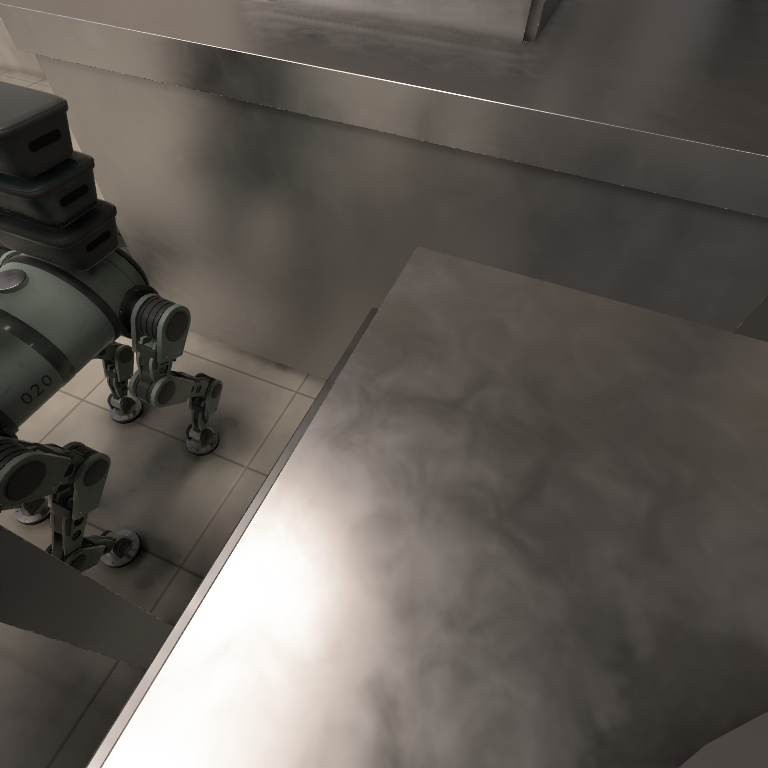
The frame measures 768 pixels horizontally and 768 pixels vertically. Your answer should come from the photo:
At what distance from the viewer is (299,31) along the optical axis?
2.802 ft

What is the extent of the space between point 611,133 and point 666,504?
1.801 ft

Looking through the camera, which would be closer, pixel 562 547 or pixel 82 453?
pixel 562 547

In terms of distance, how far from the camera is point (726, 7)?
1082mm

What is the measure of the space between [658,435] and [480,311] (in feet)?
0.714

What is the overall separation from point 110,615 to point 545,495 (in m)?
0.711

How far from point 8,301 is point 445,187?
2.644 feet

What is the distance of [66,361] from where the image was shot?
84.3cm

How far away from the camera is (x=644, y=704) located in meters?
0.297

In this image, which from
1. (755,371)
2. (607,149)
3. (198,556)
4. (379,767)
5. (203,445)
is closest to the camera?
(379,767)

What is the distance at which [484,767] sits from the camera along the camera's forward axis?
275 millimetres

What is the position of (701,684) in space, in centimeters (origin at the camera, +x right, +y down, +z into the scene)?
(21.2, 20.1, 30.5)

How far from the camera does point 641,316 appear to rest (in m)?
0.526

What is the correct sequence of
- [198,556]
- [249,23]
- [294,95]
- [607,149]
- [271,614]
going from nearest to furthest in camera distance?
[271,614]
[607,149]
[294,95]
[249,23]
[198,556]

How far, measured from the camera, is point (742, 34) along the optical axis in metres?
0.952

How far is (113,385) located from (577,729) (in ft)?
4.581

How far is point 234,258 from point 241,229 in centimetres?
11.0

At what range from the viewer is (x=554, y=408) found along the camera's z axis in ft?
1.446

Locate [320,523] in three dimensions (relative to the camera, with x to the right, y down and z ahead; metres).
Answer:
(-0.050, 0.111, 0.363)

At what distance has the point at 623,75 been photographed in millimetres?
777

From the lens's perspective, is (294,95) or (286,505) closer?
(286,505)

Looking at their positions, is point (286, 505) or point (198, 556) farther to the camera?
point (198, 556)

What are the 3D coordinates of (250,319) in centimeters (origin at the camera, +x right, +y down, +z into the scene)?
(-40.4, -19.5, 138.1)
